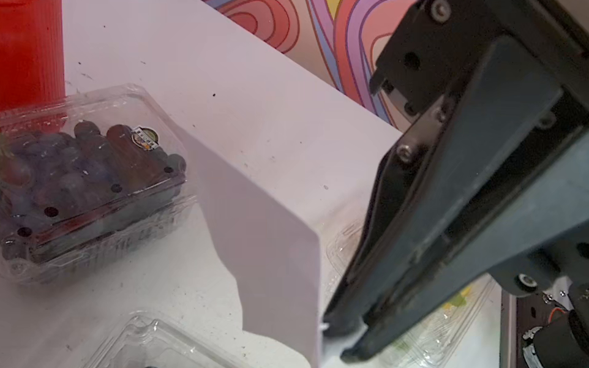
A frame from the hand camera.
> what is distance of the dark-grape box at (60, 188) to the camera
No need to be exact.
~29 centimeters
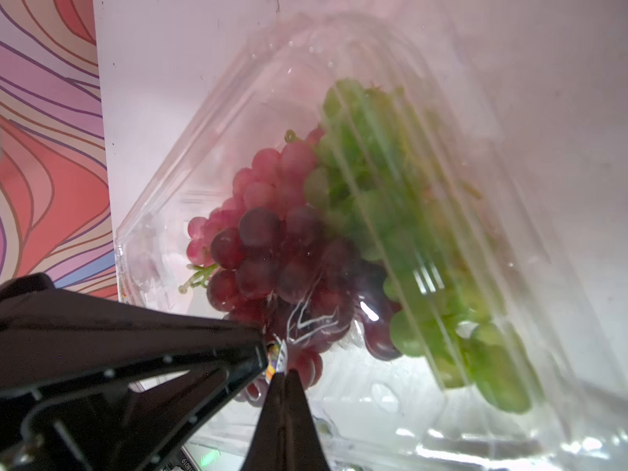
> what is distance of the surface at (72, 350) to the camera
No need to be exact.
~7 centimeters
